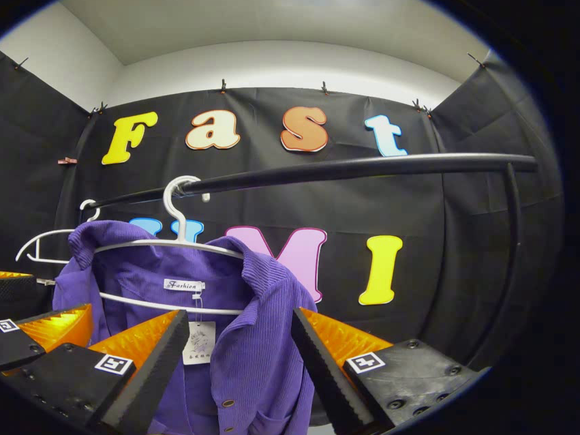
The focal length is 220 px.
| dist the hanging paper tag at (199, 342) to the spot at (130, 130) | 101 centimetres |
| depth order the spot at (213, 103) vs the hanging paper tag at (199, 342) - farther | The spot at (213, 103) |
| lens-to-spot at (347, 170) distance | 17 centimetres |
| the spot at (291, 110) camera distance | 83 centimetres |
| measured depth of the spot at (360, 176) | 17 centimetres |
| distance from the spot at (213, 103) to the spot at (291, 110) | 35 centimetres |
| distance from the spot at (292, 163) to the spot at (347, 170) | 65 centimetres |
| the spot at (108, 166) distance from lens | 68 centimetres |
